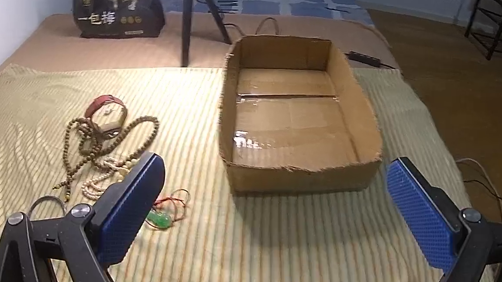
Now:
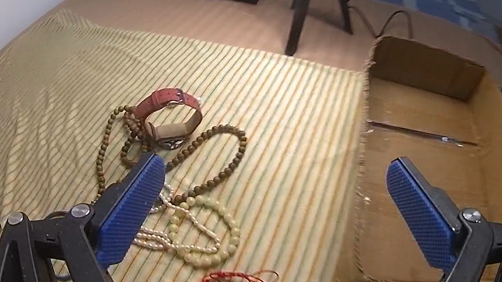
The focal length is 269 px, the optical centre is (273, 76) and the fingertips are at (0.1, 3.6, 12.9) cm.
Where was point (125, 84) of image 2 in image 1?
[73, 107]
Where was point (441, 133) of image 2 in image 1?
[302, 93]
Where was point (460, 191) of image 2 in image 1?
[321, 127]
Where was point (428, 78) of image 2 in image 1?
[286, 59]
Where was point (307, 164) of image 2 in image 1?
[199, 128]
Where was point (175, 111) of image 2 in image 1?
[111, 115]
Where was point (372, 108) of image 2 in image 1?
[241, 87]
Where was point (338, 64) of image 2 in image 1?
[219, 66]
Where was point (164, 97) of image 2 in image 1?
[102, 100]
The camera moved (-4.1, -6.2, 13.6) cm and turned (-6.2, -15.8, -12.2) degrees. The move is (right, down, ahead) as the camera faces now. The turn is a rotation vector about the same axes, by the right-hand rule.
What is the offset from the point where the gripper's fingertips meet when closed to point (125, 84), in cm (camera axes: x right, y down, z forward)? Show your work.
In image 1: (73, 107)
Lens distortion: too large to triangulate
Depth by eye ≈ 30.2 cm
Right of the camera ≈ -18.7 cm
Down from the camera ≈ 1.1 cm
Offset = (right, down, depth) − fingertips = (-18.7, 1.1, 30.2) − (0.1, 3.6, 12.9) = (-18.8, -2.5, 17.3) cm
Between the fingers? no
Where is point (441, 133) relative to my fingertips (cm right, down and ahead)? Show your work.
In image 1: (302, 93)
Lens distortion: too large to triangulate
Depth by eye ≈ 26.3 cm
Right of the camera ≈ 19.5 cm
Down from the camera ≈ 6.6 cm
Offset = (right, down, depth) − fingertips = (19.5, 6.6, 26.3) − (0.1, 3.6, 12.9) = (19.4, 3.0, 13.4) cm
Between the fingers? no
